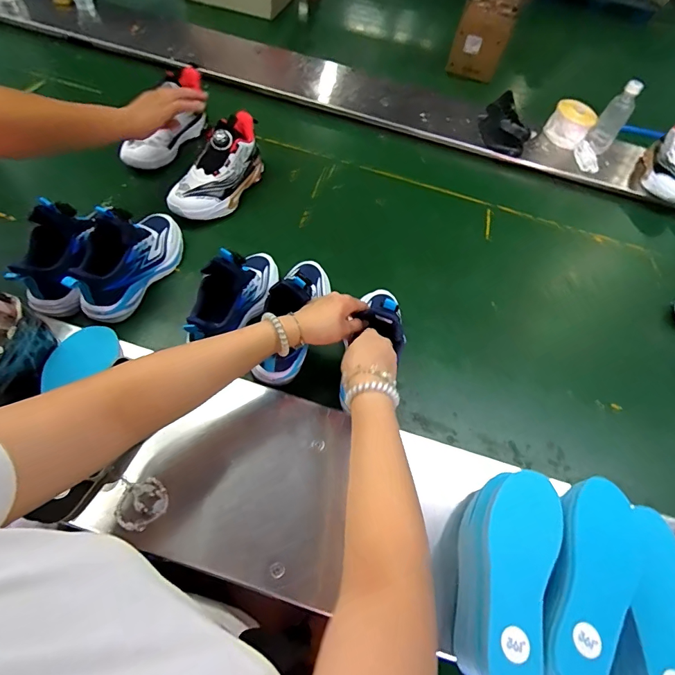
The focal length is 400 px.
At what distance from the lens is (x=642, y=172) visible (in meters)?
1.03

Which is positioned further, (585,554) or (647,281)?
(647,281)

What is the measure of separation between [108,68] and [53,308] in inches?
33.25

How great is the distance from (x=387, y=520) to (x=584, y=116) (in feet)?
3.71

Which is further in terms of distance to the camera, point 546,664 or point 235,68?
point 235,68

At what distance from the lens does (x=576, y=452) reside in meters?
0.61

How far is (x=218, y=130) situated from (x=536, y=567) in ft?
2.70

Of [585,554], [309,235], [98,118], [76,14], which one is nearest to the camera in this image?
[585,554]

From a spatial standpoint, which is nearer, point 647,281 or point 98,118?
point 98,118

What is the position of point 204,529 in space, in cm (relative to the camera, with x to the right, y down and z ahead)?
(-15.7, 22.7, 47.7)

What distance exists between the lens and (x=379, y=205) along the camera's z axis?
90.1 cm

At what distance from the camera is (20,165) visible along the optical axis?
908mm

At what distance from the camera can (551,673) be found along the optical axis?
14.35 inches

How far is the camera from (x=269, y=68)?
1150mm

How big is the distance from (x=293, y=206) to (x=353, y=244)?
0.15 metres

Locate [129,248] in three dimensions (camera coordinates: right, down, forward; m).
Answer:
(-0.306, -0.131, 0.595)

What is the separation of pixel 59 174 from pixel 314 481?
0.97 m

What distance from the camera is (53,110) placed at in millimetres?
559

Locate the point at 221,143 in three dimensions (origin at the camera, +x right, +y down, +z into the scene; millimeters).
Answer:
(-218, -365, 758)

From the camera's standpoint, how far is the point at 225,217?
79.1 centimetres

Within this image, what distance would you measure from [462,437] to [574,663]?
0.28 meters

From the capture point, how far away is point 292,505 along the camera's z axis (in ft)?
1.64

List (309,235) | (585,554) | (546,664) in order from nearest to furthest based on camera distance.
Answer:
1. (546,664)
2. (585,554)
3. (309,235)
